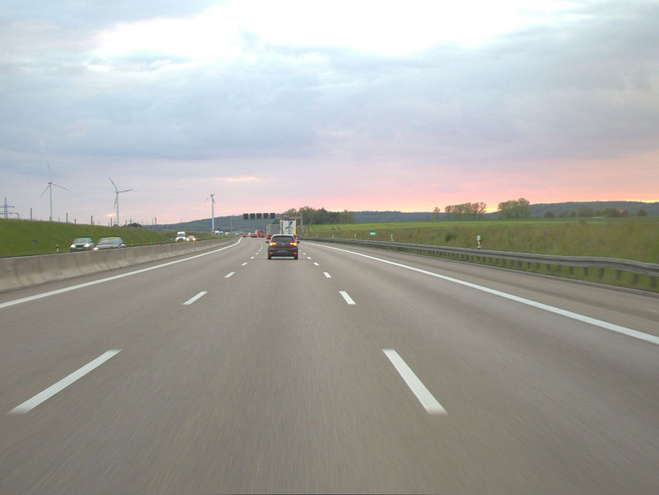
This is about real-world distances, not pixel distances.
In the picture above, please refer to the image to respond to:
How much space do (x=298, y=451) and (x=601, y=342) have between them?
10.8m

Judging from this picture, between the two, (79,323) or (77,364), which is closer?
(77,364)

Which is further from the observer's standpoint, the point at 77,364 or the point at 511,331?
the point at 511,331

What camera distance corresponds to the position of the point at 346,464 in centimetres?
940

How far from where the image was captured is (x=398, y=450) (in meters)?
10.1

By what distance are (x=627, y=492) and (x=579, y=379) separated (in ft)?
21.9

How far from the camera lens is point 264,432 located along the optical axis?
1086cm

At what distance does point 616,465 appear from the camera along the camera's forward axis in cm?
947

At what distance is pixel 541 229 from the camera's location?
2774 inches

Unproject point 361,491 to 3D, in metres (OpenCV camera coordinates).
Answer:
(0.19, 1.46, 8.49)

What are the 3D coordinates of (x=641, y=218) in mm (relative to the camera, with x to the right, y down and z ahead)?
(11421, -1038, 51866)

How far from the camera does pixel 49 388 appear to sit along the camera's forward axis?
13.9 metres

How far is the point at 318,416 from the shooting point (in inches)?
471

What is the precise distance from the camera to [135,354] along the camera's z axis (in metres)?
18.0

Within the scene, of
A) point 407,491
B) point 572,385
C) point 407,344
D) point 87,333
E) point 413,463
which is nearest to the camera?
point 407,491

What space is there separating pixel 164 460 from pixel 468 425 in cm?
294

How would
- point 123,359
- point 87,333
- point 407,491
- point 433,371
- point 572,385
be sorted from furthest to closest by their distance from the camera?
point 87,333
point 123,359
point 433,371
point 572,385
point 407,491

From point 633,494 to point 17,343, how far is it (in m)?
12.7

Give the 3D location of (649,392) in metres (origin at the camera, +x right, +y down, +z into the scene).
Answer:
(3.12, 1.40, 13.80)

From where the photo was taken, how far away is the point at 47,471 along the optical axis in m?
9.11

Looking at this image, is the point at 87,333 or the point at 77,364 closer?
the point at 77,364

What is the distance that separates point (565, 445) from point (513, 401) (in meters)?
2.76

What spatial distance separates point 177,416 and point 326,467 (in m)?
2.81
